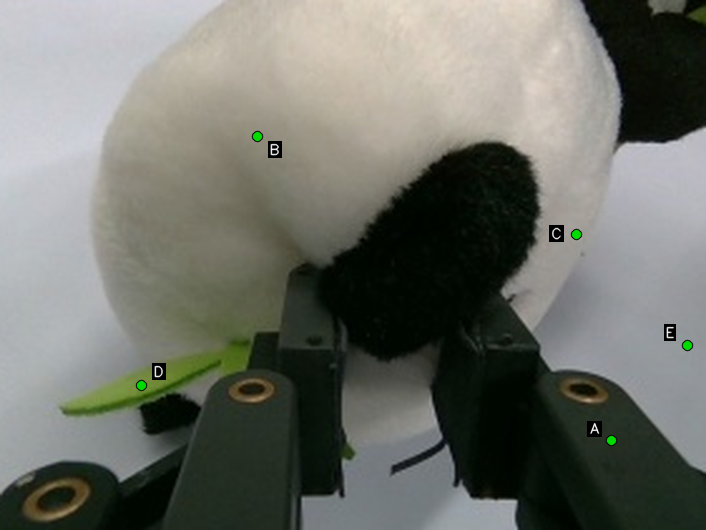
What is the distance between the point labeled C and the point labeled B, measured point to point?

~65mm

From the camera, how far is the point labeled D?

Its depth is about 115mm.

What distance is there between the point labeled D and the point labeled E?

About 261mm apart.

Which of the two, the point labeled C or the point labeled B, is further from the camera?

The point labeled C is more distant.

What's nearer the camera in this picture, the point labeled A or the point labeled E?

The point labeled A sits closer.

